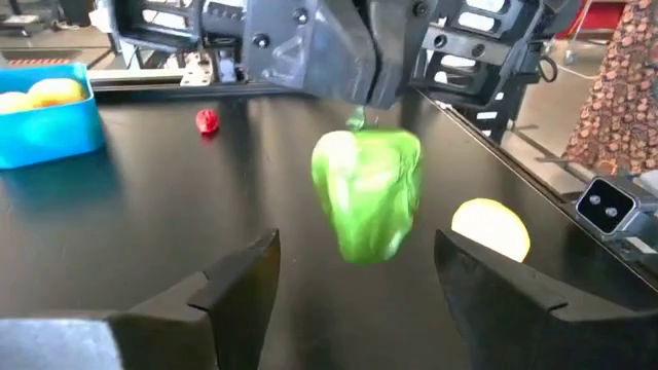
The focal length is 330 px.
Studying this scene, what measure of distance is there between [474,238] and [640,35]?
1.95m

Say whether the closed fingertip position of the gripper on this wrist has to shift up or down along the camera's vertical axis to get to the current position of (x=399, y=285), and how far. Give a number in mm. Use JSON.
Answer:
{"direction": "down", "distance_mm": 57}

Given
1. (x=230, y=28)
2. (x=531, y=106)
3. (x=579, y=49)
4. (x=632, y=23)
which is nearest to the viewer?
(x=230, y=28)

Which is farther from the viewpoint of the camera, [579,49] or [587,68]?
[579,49]

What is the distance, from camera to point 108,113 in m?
0.50

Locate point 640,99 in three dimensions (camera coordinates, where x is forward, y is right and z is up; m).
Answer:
(1.604, 1.502, 0.431)

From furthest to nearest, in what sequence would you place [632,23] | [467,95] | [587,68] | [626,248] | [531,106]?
1. [587,68]
2. [531,106]
3. [632,23]
4. [626,248]
5. [467,95]

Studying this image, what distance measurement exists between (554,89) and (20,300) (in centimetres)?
360.5

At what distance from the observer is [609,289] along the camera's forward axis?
26.1cm

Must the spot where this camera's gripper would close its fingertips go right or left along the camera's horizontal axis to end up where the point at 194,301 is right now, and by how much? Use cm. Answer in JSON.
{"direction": "left", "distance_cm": 3.5}

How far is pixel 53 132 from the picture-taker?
1.226 feet

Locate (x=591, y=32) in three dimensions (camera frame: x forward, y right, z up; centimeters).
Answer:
(360.8, 285.3, 170.3)

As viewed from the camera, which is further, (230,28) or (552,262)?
(552,262)

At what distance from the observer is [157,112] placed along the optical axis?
507mm

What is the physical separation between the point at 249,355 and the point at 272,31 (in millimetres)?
94

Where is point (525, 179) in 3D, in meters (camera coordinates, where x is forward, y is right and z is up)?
(0.388, 0.228, 0.010)

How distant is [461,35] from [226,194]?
267 mm

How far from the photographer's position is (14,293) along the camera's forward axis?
24.0 centimetres

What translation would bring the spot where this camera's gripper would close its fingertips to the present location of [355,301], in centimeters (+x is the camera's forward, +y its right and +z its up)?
(13.5, 0.7, -6.5)

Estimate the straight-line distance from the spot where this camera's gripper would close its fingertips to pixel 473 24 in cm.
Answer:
12.3

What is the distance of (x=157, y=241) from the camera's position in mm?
289

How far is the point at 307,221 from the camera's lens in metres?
0.32

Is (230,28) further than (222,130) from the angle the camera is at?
No

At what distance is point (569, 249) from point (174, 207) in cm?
37.2

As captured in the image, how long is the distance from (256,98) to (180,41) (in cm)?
44.5

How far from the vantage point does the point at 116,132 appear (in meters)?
0.45

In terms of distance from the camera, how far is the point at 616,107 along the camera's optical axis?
1.65 m
